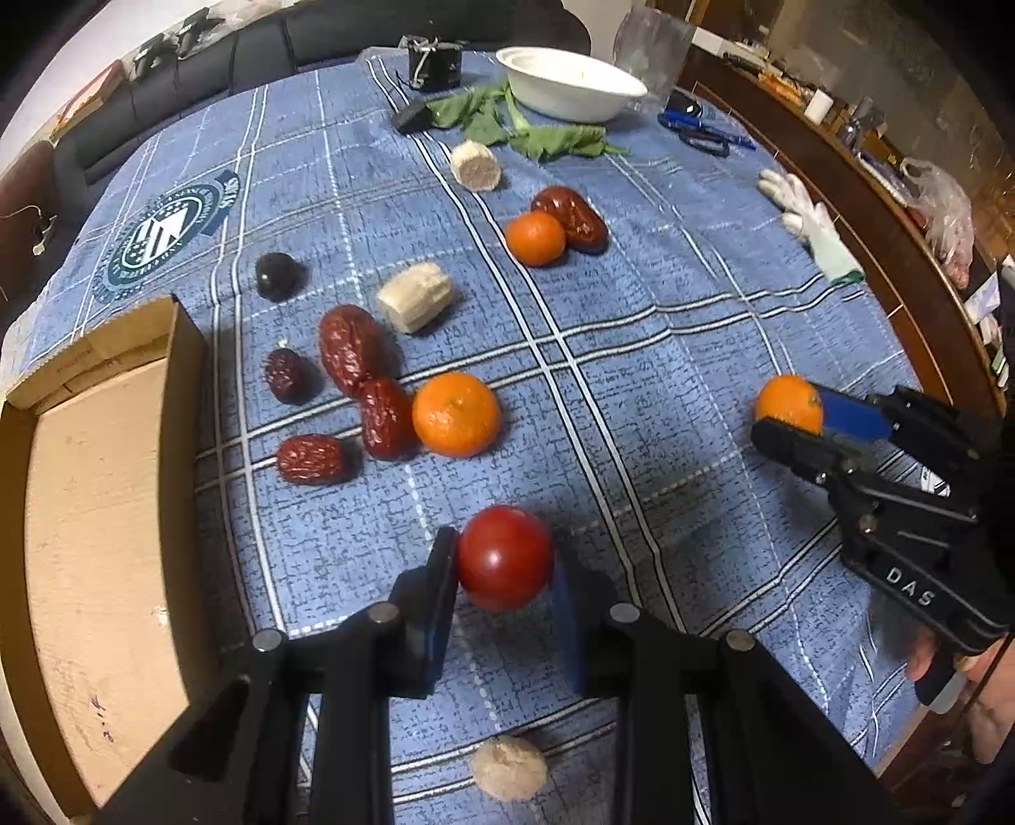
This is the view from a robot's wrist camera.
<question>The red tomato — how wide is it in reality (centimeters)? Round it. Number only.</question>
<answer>3</answer>
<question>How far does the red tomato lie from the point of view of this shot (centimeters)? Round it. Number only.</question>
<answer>10</answer>
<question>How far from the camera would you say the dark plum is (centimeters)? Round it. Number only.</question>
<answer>16</answer>
